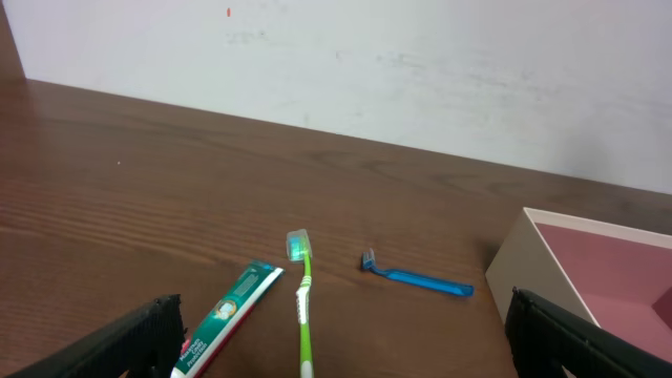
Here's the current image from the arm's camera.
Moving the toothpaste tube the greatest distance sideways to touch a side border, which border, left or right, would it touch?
right
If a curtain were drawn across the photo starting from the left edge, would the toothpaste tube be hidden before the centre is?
yes
